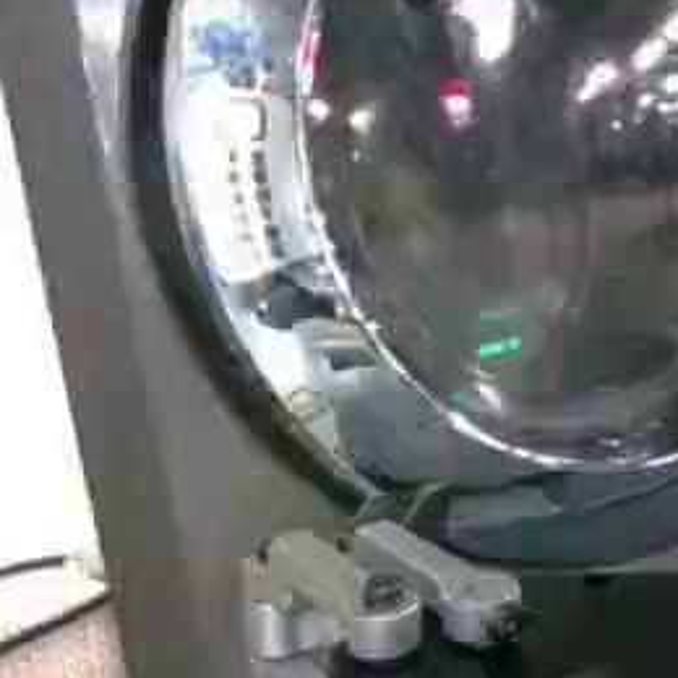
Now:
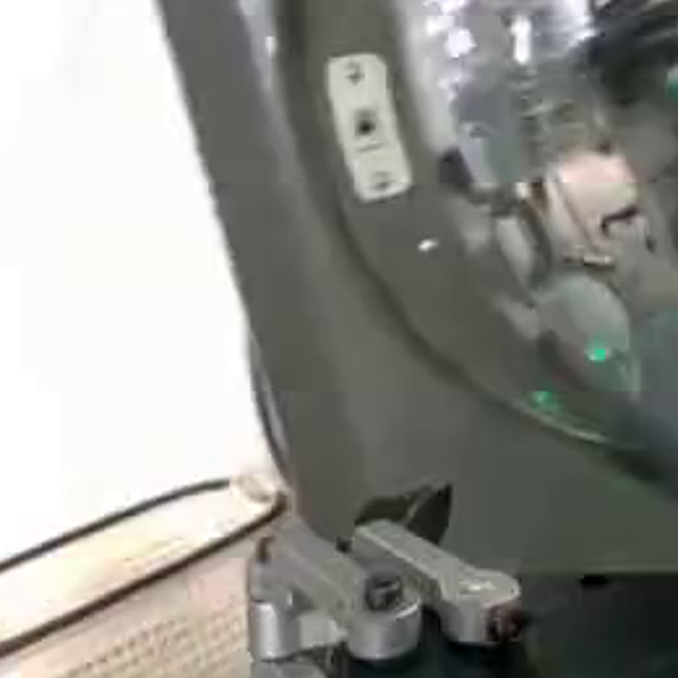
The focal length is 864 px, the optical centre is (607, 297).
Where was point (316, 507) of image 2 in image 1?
[128, 590]
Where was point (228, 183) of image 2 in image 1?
[59, 245]
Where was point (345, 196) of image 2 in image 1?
[185, 266]
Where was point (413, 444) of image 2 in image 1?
[239, 525]
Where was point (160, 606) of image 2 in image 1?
out of view
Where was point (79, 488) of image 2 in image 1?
out of view
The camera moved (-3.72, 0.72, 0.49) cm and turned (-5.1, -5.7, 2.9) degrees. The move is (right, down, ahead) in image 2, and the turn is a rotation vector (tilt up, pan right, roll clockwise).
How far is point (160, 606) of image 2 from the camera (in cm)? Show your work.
Same point in image 1: out of view, so can't triangulate
Depth by eye ≈ 75.4 cm
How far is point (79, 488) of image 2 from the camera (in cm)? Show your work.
Same point in image 1: out of view, so can't triangulate
Depth by eye ≈ 86.3 cm
